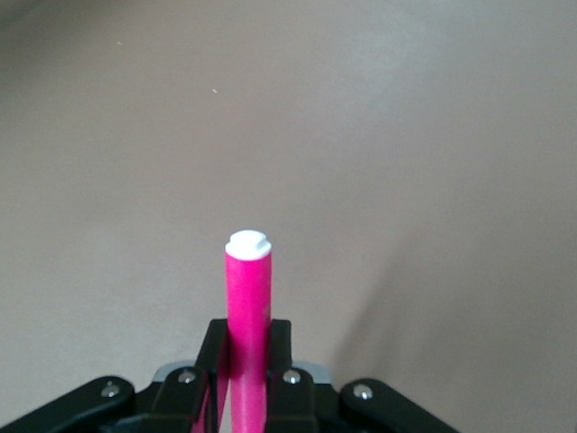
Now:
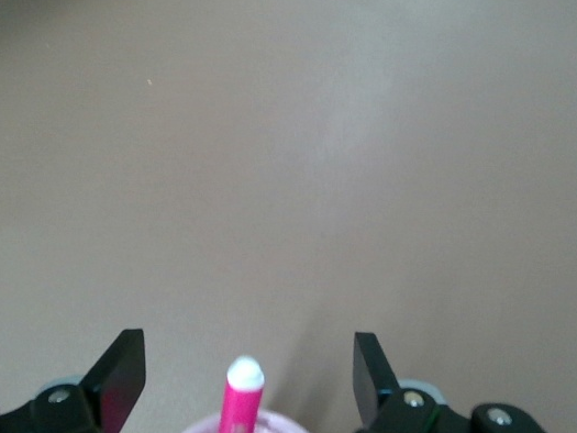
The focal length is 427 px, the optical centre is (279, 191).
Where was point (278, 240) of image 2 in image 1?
[327, 256]
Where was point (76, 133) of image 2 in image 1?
[150, 138]
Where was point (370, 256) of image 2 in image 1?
[405, 278]
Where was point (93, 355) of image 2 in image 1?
[174, 342]
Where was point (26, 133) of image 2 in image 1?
[107, 135]
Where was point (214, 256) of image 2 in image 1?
hidden
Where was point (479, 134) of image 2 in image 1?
[518, 168]
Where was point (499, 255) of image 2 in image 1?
[518, 287]
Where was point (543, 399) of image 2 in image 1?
[534, 412]
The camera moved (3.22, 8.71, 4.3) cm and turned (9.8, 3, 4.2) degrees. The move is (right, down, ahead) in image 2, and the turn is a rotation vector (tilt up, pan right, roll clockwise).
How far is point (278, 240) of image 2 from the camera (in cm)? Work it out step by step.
Same point in image 1: (327, 256)
Lens distortion: small
Without the rotation = (327, 256) rotated by (-9.8, -3, -4.2) degrees = (313, 330)
Parallax in y = 330 - 240 = 90 px
Pixels from centre = 330 - 191 = 139 px
Depth = (focal length × move down - pixels from centre × move ahead) / parallax = (427 × 8.71 - 139 × 4.3) / 90 = (3719.17 - 597.7) / 90 = 3121.47 / 90 = 34.7 cm
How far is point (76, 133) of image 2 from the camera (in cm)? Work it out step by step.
Same point in image 1: (150, 138)
Lens distortion: small
Without the rotation = (150, 138) rotated by (-9.8, -3, -4.2) degrees = (125, 222)
Parallax in y = 222 - 133 = 89 px
Pixels from centre = 222 - 191 = 31 px
Depth = (focal length × move down - pixels from centre × move ahead) / parallax = (427 × 8.71 - 31 × 4.3) / 89 = (3719.17 - 133.3) / 89 = 3585.87 / 89 = 40.3 cm
